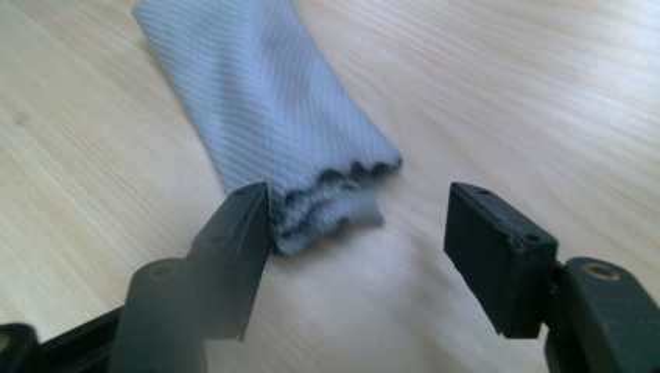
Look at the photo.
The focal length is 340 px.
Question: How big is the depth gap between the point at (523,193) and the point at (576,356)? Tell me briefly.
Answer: About 6.8 centimetres.

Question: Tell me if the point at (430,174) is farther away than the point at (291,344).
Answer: Yes

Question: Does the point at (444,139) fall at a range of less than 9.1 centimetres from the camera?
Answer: No

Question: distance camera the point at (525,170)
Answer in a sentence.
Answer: The depth is 13.4 centimetres.

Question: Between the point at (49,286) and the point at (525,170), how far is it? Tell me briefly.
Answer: Straight line: 18.0 centimetres.

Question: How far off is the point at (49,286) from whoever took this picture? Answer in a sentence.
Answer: It's roughly 11.5 centimetres from the lens.

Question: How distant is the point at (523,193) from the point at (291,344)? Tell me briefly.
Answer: About 10.1 centimetres.

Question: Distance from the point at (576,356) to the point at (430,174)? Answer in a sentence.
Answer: I'd say 8.0 centimetres.

